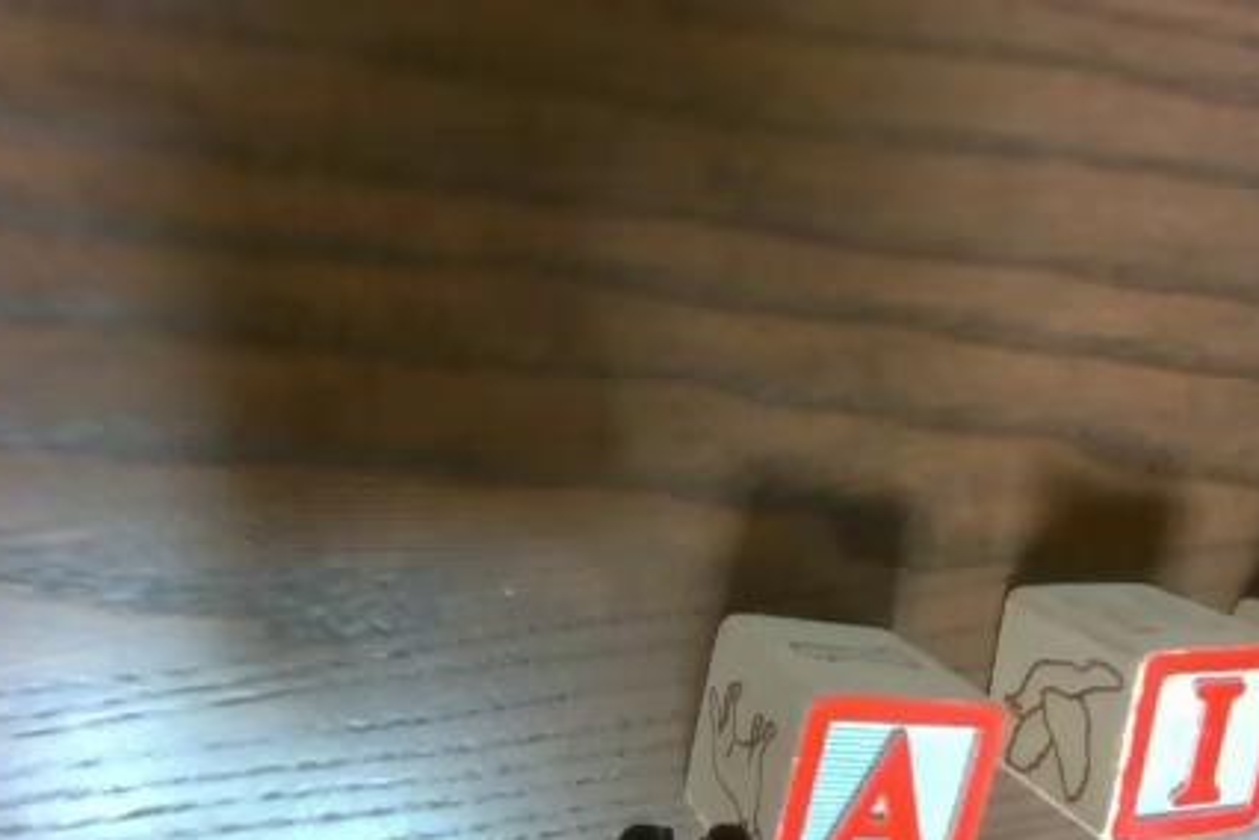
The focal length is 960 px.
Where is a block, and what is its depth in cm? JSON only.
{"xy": [852, 737], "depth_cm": 11.7}
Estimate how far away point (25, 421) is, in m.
0.107
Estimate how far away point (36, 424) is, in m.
0.107
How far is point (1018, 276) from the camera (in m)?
0.143
